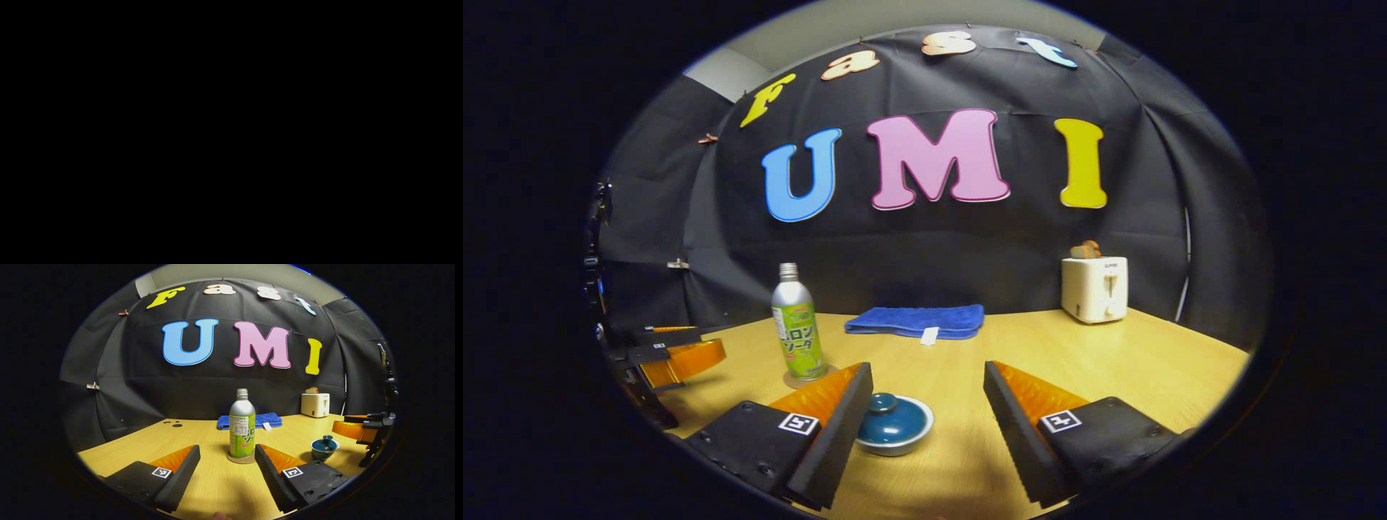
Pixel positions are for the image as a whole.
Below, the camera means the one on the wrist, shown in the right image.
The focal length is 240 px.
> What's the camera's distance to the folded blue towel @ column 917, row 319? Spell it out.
Fifty-eight centimetres
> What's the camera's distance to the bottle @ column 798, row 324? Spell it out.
Twenty-eight centimetres
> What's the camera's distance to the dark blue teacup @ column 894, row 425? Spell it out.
Thirteen centimetres
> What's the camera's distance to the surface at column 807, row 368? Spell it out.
Twenty-eight centimetres
